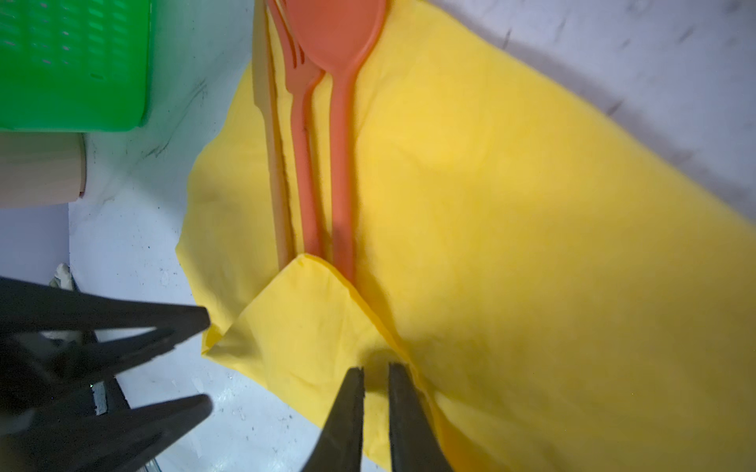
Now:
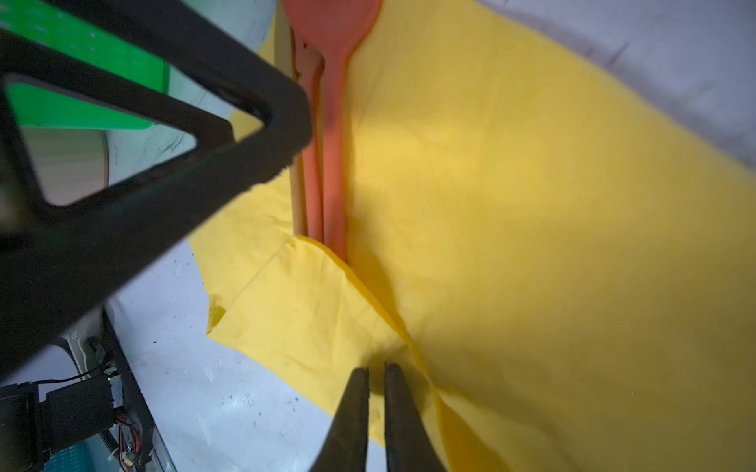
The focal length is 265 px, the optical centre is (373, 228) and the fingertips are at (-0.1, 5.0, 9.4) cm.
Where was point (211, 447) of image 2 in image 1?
[201, 458]
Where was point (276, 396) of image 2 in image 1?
[269, 412]
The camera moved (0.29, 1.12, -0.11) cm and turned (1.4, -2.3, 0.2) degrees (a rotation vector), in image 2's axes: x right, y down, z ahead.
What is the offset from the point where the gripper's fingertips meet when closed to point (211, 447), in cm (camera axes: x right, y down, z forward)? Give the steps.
Same point in image 1: (201, 458)
Lens distortion: small, but non-square pixels can throw off triangulation
Depth by eye ≈ 19.6 cm
Right of the camera ≈ -12.0 cm
Down from the camera ≈ 15.3 cm
From the fingertips = (right, down, depth) − fingertips = (-12.0, 15.3, 19.6) − (-0.1, 5.0, 9.4) = (-11.9, 10.3, 10.2) cm
Would the fingertips close on that exact spot? no
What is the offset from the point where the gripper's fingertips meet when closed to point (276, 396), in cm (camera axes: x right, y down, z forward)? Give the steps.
Same point in image 1: (269, 412)
Lens distortion: small
With the camera's turn undone = (269, 412) rotated by (-1.4, 2.3, -0.2) degrees = (280, 419)
Shift in y = 419 − 396 = 23 px
Pixels from centre = 419 − 228 = 191 px
Depth = (focal length × move down − pixels from centre × move ahead) / shift = (265 × 1.12 − 191 × (-0.11)) / 23 = (296.8 − (-21.01)) / 23 = 317.81 / 23 = 13.8 cm
Right of the camera ≈ -5.0 cm
Down from the camera ≈ 8.2 cm
From the fingertips = (right, down, depth) − fingertips = (-5.0, 8.2, 13.8) − (-0.1, 5.0, 9.4) = (-4.9, 3.2, 4.4) cm
Would the fingertips close on that exact spot? no
